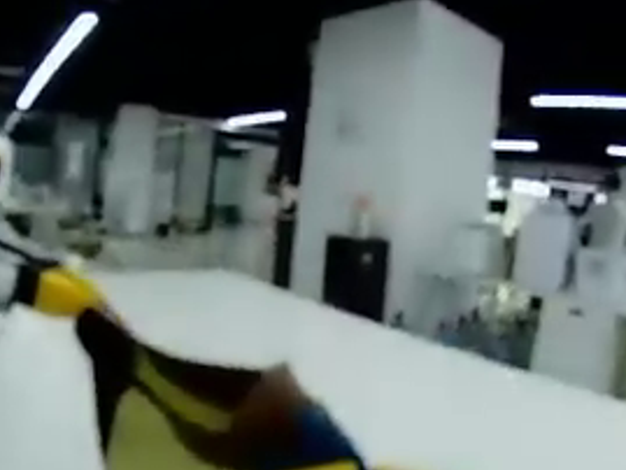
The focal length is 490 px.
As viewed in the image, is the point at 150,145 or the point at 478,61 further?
the point at 150,145

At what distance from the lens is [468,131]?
10.423 ft

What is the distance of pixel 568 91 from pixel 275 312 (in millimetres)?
4353

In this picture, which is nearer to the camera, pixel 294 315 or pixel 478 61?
pixel 294 315

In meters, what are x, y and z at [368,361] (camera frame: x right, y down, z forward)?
(0.128, 0.297, 1.108)

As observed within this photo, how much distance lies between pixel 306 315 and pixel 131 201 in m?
5.118

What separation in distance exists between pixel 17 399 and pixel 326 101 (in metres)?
2.973

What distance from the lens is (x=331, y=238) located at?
2954mm

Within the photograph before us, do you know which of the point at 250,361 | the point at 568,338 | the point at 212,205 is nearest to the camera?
the point at 250,361

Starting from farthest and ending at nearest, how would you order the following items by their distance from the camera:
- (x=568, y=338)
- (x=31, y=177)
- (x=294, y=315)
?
1. (x=31, y=177)
2. (x=568, y=338)
3. (x=294, y=315)

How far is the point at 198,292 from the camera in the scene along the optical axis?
1650 millimetres

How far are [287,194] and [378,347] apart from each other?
2545mm

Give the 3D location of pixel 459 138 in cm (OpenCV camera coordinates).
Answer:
(97.4, -65.0, 311.8)

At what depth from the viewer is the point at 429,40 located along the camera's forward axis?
2.870 meters

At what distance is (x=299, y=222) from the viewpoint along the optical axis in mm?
3448

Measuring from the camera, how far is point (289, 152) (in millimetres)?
3632

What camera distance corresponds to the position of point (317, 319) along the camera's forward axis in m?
1.446

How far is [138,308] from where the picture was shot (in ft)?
4.399

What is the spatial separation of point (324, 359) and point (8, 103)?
5.790 meters

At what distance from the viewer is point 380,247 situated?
281.2 centimetres

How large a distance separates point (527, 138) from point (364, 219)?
12.567 feet

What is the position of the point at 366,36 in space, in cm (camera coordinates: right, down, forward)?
(34.6, -135.6, 311.2)

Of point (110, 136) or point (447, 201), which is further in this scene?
point (110, 136)
